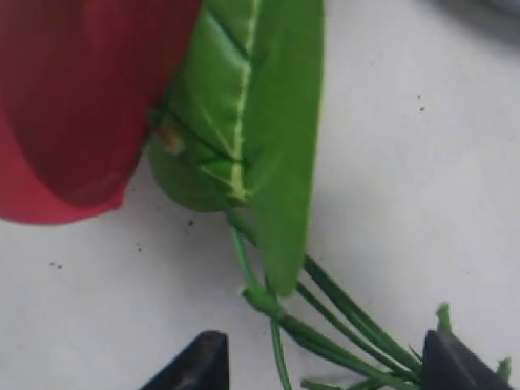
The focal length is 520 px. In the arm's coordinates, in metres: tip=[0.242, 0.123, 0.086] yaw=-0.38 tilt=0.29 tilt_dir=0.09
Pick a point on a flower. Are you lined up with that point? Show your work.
Flower: pixel (248, 158)
Where the gripper would land: (264, 257)
Gap right in the picture ≈ -0.017 m
Gap up in the picture ≈ 0.048 m
Picture right, in the arm's axes = (cos(yaw), sin(yaw)) = (cos(-0.38), sin(-0.38)) = (0.929, -0.371)
Picture up, in the arm's axes = (-sin(yaw), cos(yaw)) = (0.371, 0.929)
Move = gap right * picture right + gap up * picture up = -0.017 * (0.929, -0.371) + 0.048 * (0.371, 0.929) = (0.002, 0.051) m
Target = tip + move = (0.242, 0.123) + (0.002, 0.051) = (0.244, 0.174) m
Length of the move = sqrt(0.002^2 + 0.051^2) = 0.051 m
Lined up (within 0.02 m)? 0.051 >= 0.02, so no
